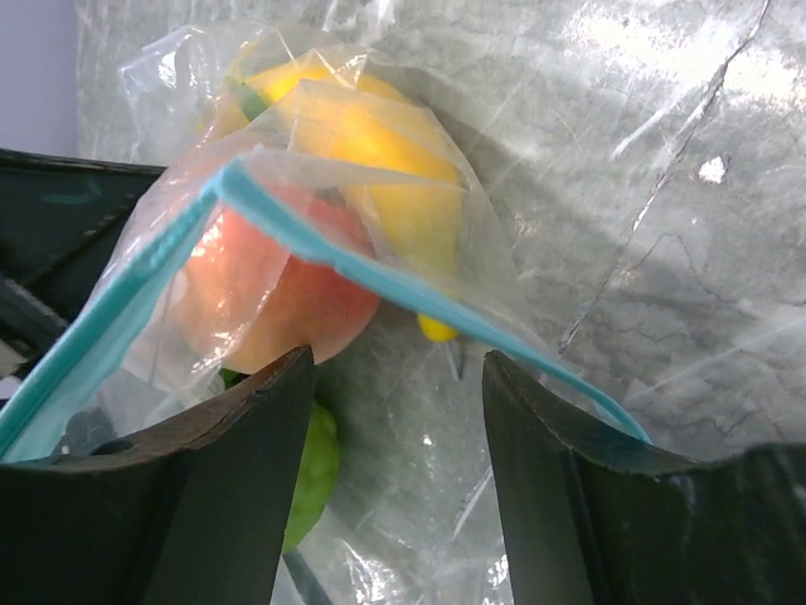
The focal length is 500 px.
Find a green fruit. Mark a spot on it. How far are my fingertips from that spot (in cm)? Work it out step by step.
Where the fingertips would meet: at (394, 361), depth ≈ 14.9 cm
Green fruit: at (317, 475), depth ≈ 20.7 cm
Forward = object depth - fingertip depth = 20.7 - 14.9 = 5.8 cm
Right of the fingertips ≈ -3.4 cm
Down from the fingertips ≈ 5.5 cm
Distance = √(forward² + right² + down²) = √(5.8² + (-3.4)² + 5.5²) = 8.7 cm
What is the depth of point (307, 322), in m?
0.15
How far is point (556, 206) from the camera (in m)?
0.14
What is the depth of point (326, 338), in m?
0.16
